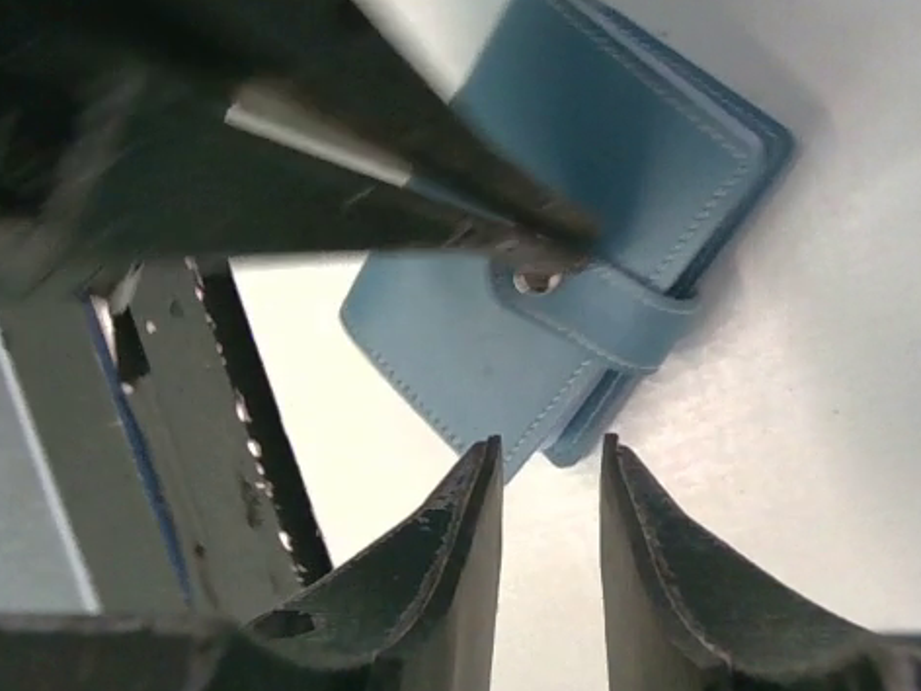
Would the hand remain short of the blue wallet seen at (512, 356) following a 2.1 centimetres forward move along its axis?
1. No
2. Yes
2.
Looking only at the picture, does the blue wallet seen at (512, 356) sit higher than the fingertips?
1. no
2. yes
2.
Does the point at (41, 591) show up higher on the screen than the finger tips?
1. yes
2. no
2.
